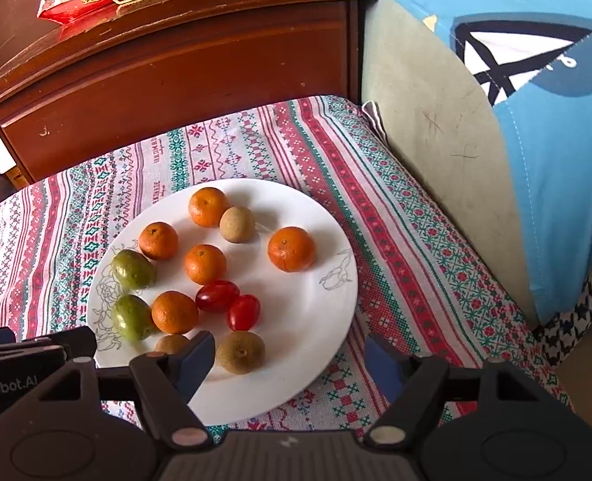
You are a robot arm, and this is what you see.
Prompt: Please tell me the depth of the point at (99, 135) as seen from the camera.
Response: 33.8 centimetres, roughly.

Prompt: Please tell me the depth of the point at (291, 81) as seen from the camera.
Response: 35.7 centimetres, roughly.

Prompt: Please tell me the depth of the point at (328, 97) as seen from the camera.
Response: 37.5 centimetres, roughly.

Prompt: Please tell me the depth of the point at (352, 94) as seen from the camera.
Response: 39.2 centimetres, roughly.

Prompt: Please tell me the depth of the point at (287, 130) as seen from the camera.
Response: 35.8 centimetres, roughly.

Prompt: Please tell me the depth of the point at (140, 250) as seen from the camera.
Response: 25.9 centimetres, roughly.

